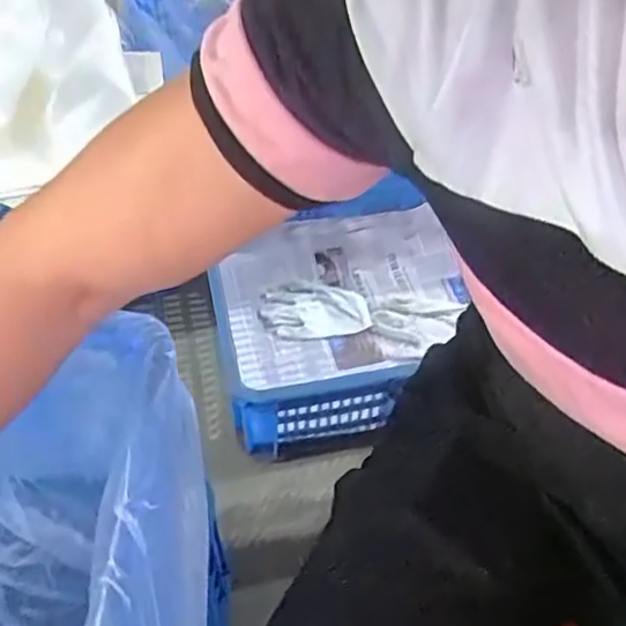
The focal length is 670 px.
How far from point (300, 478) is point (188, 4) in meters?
0.952

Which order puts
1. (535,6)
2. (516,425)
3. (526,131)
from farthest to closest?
1. (516,425)
2. (526,131)
3. (535,6)

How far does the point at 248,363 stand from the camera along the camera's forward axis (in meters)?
1.027

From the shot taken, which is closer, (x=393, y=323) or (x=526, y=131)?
(x=526, y=131)

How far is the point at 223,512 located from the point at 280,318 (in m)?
0.335

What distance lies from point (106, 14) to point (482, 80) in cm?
85.7

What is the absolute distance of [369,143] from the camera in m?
0.274

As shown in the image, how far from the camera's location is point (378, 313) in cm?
109.6

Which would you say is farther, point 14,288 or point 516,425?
point 516,425

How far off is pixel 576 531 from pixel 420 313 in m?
0.688

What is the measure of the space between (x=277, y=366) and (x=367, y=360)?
0.467 ft

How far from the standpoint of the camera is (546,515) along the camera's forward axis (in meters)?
0.422

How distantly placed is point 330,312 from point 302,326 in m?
0.057

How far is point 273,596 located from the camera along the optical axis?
86.6 centimetres

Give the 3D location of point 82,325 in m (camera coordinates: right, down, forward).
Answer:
(-0.134, 0.007, 0.388)

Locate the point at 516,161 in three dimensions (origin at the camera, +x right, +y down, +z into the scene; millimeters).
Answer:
(78, -58, 257)

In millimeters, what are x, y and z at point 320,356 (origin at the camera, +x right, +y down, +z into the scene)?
(12, 69, 1062)

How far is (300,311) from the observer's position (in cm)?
111.1

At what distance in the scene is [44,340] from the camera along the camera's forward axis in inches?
15.07

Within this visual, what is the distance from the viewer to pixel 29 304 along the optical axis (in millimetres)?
362

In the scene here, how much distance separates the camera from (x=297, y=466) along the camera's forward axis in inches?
37.75

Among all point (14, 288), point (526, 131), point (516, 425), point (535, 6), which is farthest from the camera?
point (516, 425)

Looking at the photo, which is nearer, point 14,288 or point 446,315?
point 14,288
